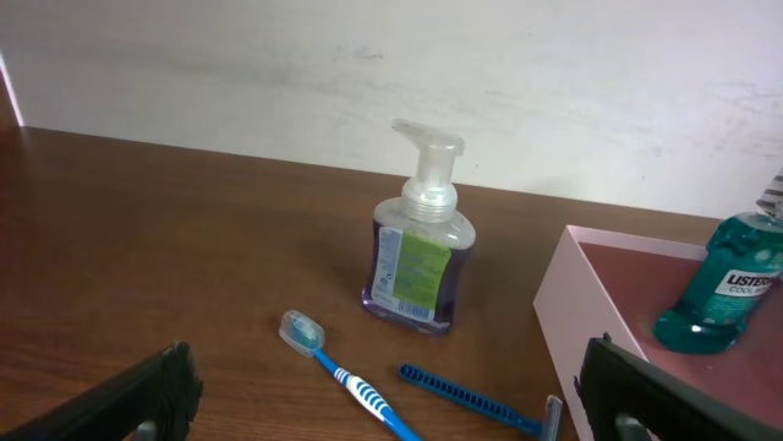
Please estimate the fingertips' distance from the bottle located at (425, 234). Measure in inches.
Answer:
7.8
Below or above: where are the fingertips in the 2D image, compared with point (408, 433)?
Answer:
above
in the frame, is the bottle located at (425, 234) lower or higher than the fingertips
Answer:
higher
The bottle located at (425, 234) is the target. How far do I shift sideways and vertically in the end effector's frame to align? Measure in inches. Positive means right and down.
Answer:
(0.9, 2.5)
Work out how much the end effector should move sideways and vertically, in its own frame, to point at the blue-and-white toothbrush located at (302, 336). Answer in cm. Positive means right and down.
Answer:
(-6.8, 13.7)
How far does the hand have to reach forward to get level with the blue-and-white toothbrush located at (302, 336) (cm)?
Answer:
15.9
